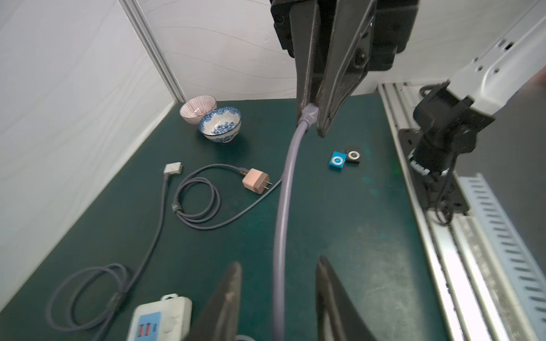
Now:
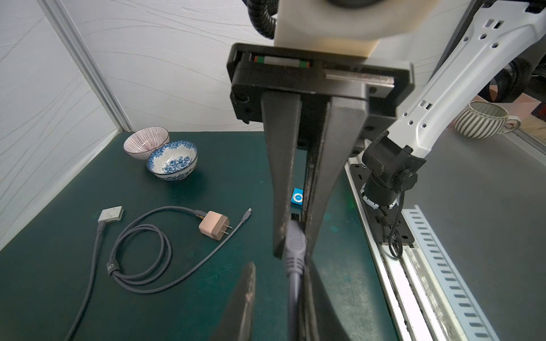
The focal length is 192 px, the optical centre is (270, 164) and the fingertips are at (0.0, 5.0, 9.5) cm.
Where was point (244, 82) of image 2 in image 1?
[279, 3]
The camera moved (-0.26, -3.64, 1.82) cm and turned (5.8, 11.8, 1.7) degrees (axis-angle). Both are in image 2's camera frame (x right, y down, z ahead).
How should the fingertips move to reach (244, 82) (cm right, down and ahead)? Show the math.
In image 1: (279, 3)
Lens distortion: small, but non-square pixels can throw off triangulation
Depth by eye: about 9.6 cm
Right of the camera: about -1.3 cm
Down from the camera: about -3.8 cm
From the fingertips = (right, down, depth) - fingertips = (-1.3, -3.8, 9.6) - (0.0, 5.0, 9.5) = (-1.3, -8.8, 0.1) cm
Between the fingers? no
